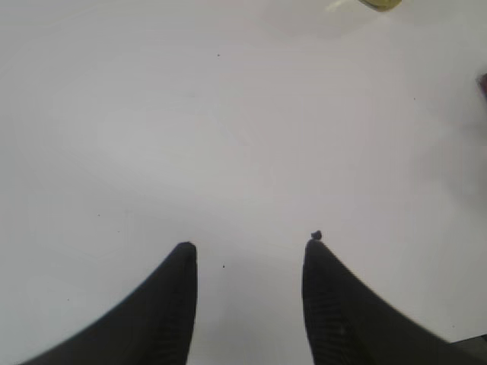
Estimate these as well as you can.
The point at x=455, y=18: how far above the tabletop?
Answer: about 0.0 cm
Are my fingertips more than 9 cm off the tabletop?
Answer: yes
